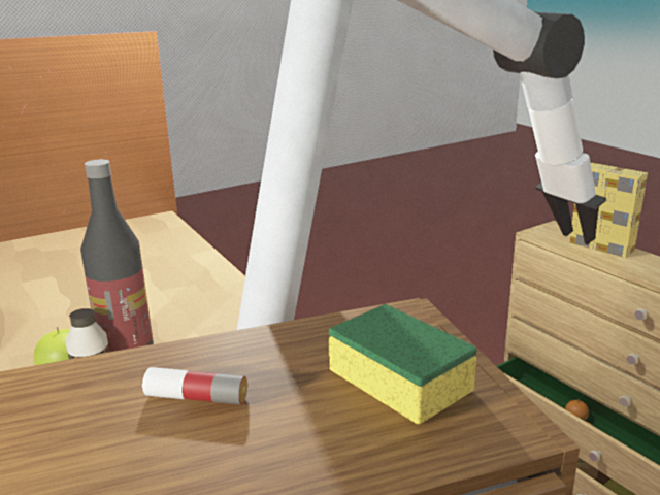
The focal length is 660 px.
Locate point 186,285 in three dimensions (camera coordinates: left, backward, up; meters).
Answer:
(0.262, -1.222, -0.069)

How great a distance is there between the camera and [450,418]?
0.413 metres

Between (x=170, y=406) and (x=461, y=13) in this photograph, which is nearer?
(x=170, y=406)

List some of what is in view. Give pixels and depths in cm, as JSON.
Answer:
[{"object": "sponge", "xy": [402, 361], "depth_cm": 41.2}, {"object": "bottle", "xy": [113, 267], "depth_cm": 88.3}, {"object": "battery", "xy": [195, 386], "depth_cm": 42.7}]

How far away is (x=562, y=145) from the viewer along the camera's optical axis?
775mm

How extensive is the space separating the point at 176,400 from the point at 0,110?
3.737ft

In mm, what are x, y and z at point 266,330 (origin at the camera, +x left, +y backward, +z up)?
(49, -520, -65)

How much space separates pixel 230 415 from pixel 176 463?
0.165 ft

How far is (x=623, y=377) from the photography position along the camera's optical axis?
1644 millimetres

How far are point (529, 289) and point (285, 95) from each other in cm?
143.1

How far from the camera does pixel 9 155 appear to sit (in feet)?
4.564

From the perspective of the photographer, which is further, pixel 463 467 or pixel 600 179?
pixel 600 179

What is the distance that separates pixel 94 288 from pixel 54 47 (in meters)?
0.701

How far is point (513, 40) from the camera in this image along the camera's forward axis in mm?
681

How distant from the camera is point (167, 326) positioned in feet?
3.544

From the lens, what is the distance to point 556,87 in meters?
0.735

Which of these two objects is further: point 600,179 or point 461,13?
point 600,179

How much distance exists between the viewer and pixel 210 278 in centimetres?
124.4
